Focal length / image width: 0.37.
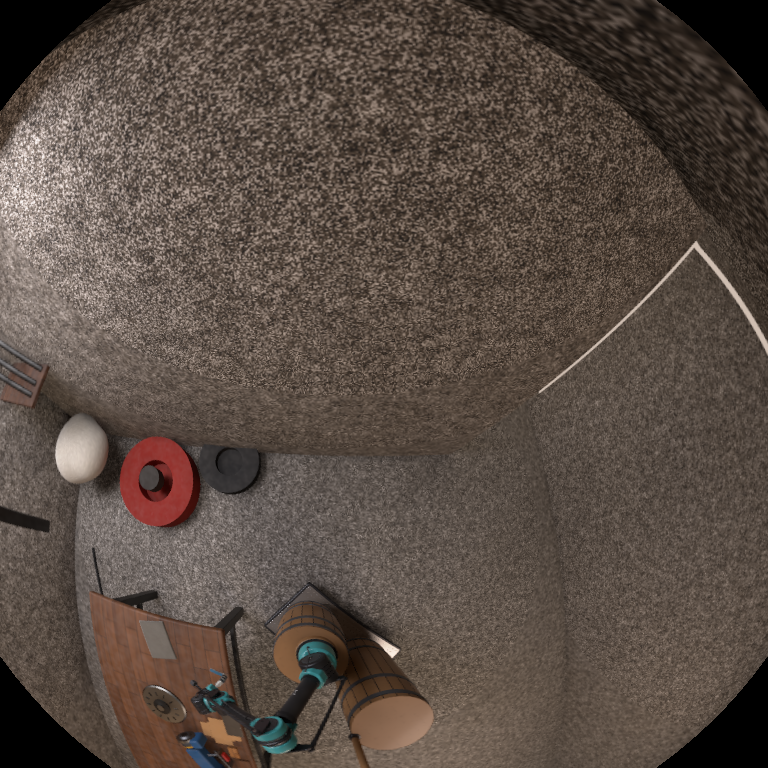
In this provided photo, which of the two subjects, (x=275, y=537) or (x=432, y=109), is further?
(x=275, y=537)

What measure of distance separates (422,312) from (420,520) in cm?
176.2

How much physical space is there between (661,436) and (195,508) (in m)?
3.484

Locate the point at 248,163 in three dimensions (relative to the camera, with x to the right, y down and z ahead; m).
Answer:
(-0.275, -0.447, 0.406)

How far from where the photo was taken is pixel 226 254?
1.942 feet

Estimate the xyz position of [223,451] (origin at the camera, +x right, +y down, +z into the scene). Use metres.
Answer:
(-1.227, 0.516, 1.889)

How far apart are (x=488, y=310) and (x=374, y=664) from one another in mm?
1703

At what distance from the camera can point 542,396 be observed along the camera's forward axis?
271.1 cm

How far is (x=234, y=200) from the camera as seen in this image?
47.2cm

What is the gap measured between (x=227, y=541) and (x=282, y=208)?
2.060m

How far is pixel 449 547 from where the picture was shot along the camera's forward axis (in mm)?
1972

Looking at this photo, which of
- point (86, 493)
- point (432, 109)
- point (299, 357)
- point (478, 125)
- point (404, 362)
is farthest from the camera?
point (86, 493)

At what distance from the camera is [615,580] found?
4.587 feet

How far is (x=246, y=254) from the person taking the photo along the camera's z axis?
606 millimetres

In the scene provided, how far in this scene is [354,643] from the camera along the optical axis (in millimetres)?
1235

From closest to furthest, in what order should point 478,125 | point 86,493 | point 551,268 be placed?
1. point 478,125
2. point 551,268
3. point 86,493

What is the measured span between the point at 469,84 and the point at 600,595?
3217 millimetres

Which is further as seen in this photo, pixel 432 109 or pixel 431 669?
pixel 431 669

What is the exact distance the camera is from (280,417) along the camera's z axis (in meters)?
1.458

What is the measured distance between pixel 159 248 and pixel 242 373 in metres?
0.628

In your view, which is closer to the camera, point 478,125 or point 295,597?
point 478,125

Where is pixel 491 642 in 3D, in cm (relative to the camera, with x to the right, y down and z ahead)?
(90.8, 218.2, 156.3)

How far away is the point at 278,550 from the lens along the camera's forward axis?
1.672 meters
